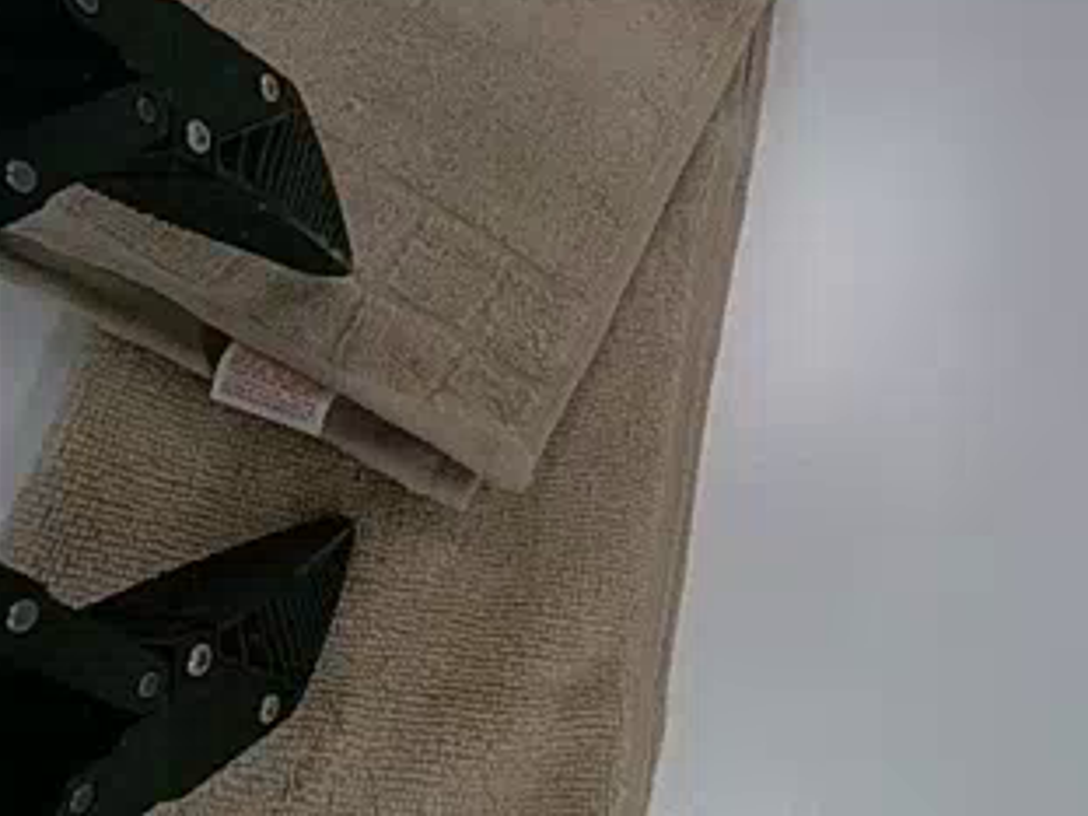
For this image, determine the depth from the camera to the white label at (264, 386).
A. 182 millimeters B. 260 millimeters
A

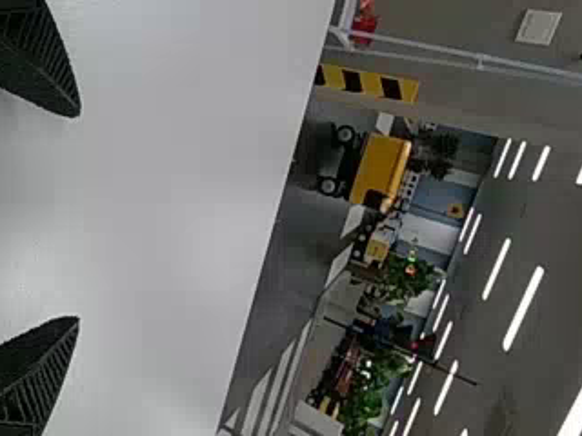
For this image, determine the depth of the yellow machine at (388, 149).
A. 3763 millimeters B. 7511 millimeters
A

